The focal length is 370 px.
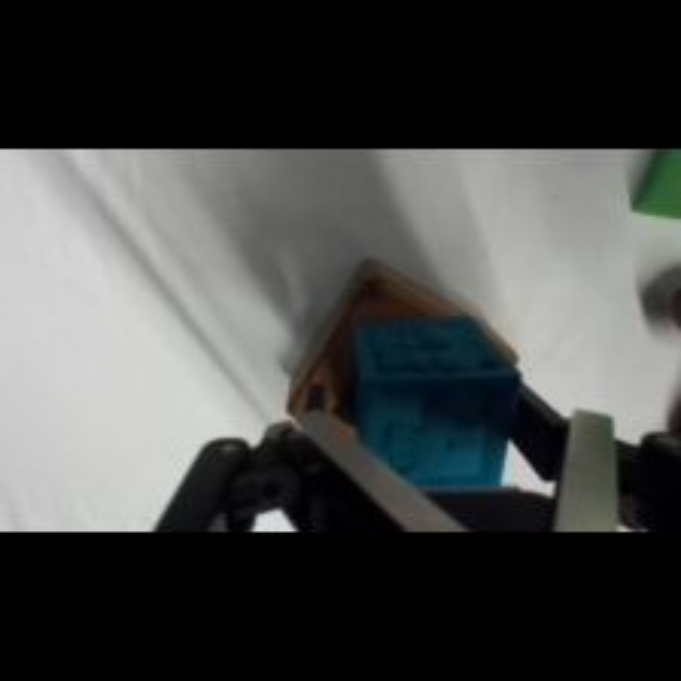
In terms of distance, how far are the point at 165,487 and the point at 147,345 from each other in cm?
11.1

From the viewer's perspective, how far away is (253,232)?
0.189 meters

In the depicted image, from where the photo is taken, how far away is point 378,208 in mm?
185

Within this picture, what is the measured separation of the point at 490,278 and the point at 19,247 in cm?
24.8

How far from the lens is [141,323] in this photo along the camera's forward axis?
20.8cm

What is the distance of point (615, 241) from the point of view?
0.193 meters

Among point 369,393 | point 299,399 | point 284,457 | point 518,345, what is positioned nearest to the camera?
point 284,457

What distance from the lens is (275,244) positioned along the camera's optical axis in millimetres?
191

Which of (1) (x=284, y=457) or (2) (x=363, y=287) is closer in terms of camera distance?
(1) (x=284, y=457)

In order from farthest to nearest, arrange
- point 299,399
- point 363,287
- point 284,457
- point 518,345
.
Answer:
point 518,345 > point 299,399 > point 363,287 > point 284,457

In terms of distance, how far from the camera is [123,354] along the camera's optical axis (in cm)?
21.6

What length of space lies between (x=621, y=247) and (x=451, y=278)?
0.090 meters

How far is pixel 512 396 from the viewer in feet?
0.420

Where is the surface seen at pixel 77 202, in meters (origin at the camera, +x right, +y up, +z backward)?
(-0.131, 0.071, -0.182)

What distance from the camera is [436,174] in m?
0.179

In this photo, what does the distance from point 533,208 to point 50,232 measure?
246 millimetres

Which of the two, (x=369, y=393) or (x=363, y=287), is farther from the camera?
(x=363, y=287)

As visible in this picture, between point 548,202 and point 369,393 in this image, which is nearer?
point 369,393

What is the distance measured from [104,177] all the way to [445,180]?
165mm

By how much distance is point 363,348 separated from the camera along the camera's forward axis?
0.148 meters

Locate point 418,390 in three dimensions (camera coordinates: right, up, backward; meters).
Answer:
(0.027, -0.016, -0.128)

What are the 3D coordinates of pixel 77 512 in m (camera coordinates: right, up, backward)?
(-0.192, -0.122, -0.267)

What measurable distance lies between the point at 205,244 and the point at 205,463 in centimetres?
13.0
